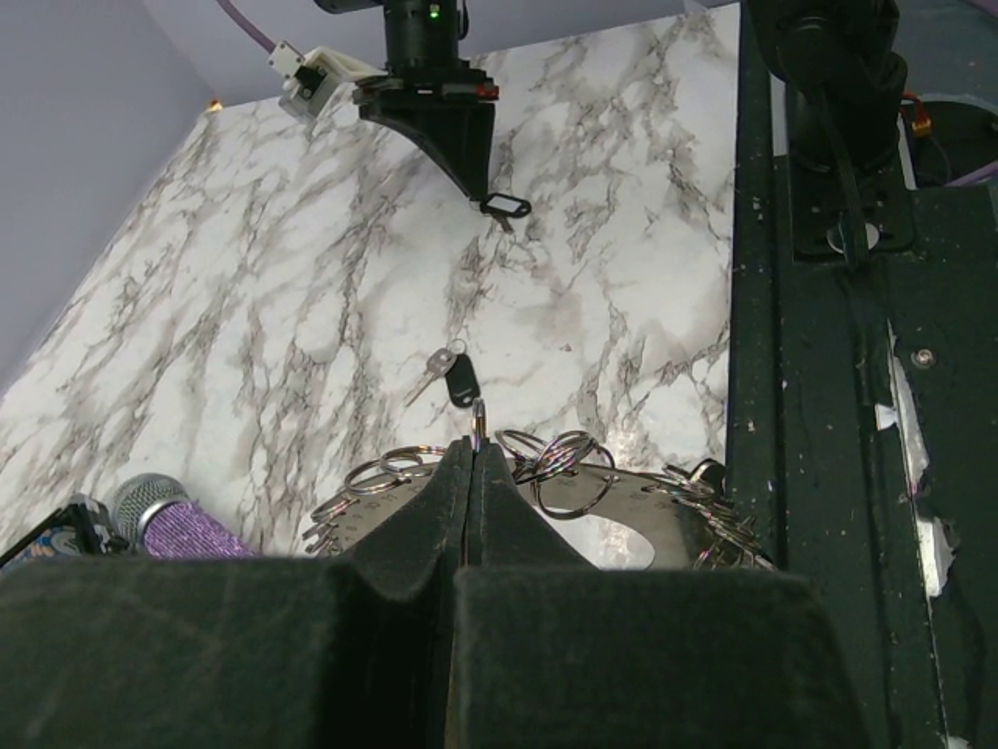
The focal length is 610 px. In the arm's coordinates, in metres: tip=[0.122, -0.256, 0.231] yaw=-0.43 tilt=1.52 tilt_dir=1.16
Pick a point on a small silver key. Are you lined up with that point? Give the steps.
Small silver key: pixel (438, 365)
Going straight down, the gripper lands at: (628, 655)
Gap right in the picture ≈ -0.114 m
Gap up in the picture ≈ 0.208 m
Picture right, in the arm's axes = (cos(yaw), sin(yaw)) = (cos(-0.43), sin(-0.43)) = (0.909, -0.417)
Picture up, in the arm's axes = (-sin(yaw), cos(yaw)) = (0.417, 0.909)
Move = gap right · picture right + gap up · picture up = -0.114 · (0.909, -0.417) + 0.208 · (0.417, 0.909) = (-0.017, 0.237) m
Goal = tip + move = (0.122, -0.256) + (-0.017, 0.237) = (0.105, -0.019) m
Length of the move = √((-0.017)² + 0.237²) = 0.238 m
Lined up (within 0.02 m)? 0.238 ≥ 0.02, so no
